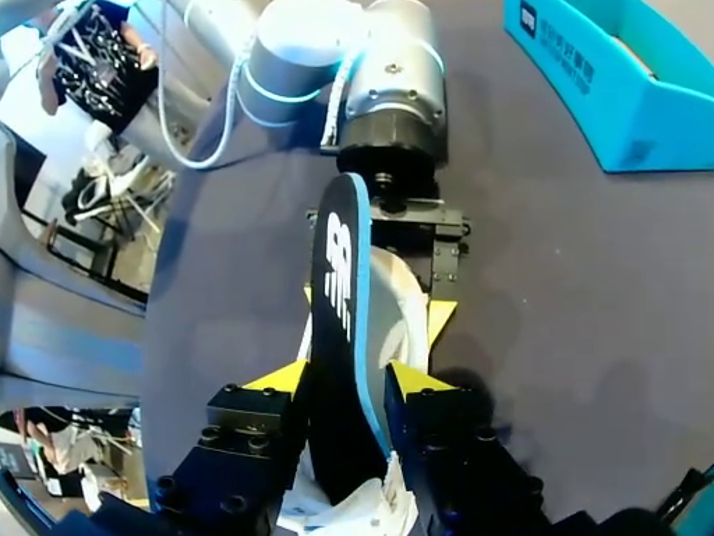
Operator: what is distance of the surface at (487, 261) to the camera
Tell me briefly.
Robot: Depth: 25.4 centimeters.
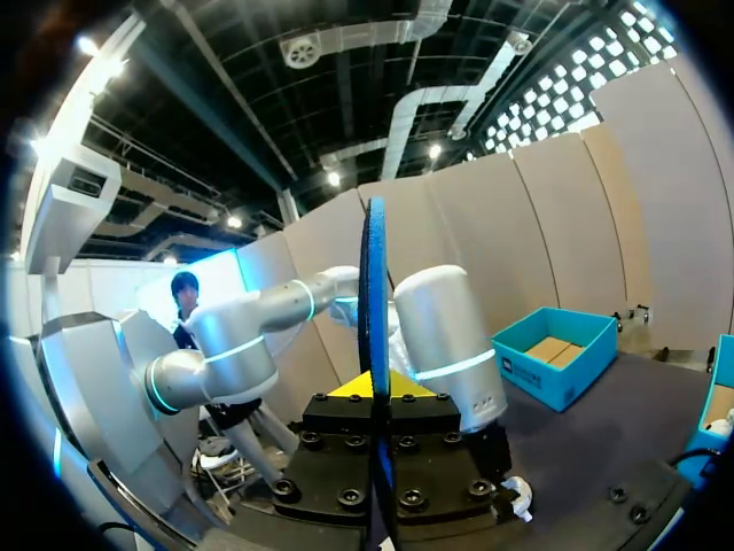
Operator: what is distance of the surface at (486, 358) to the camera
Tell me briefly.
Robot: Depth: 22.5 centimeters.
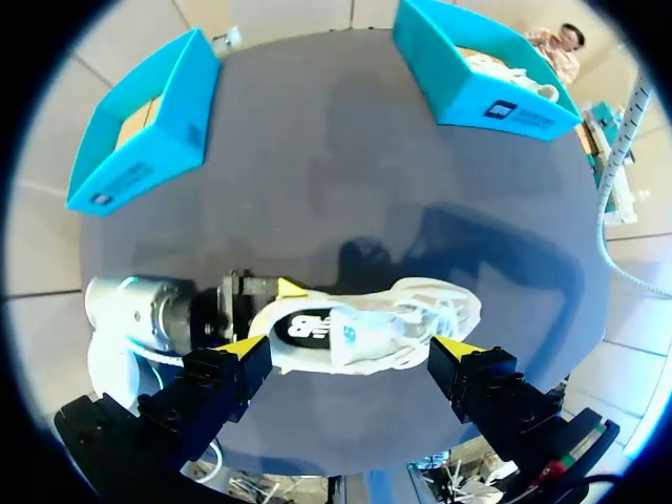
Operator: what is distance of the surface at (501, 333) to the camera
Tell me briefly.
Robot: Depth: 31.3 centimeters.
